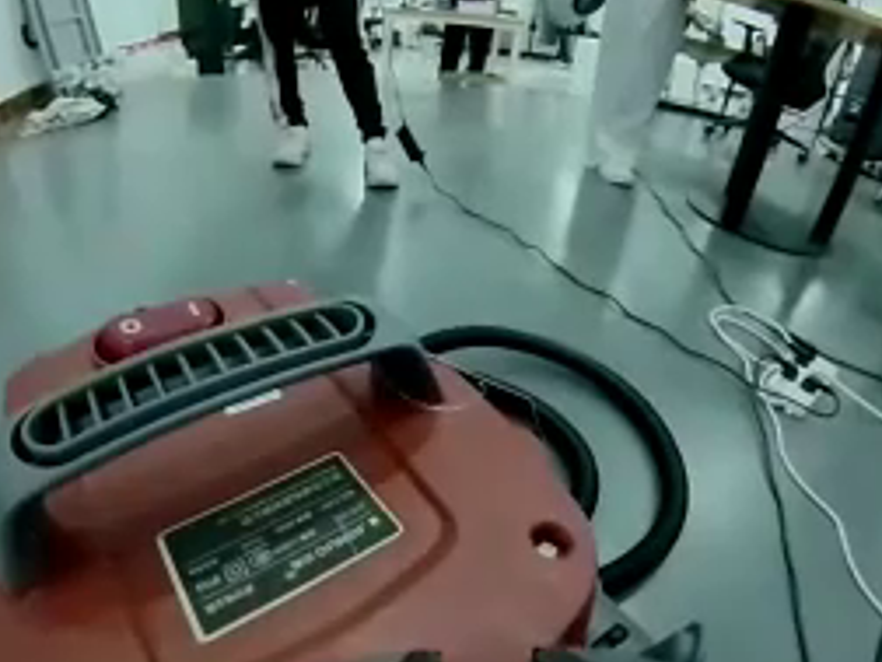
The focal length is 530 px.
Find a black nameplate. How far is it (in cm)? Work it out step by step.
Pixel: (285, 544)
Endpoints: (175, 593), (372, 494)
Size in the image = √((372 - 175)² + (593 - 494)²) = 220 px
Actual size ≈ 6.2 cm
Depth = focal length · actual size / size in the image = 530 · 6.2 / 220 = 14.9 cm
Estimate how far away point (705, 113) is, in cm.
377.1
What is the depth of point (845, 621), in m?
0.61
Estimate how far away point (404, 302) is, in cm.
107.5
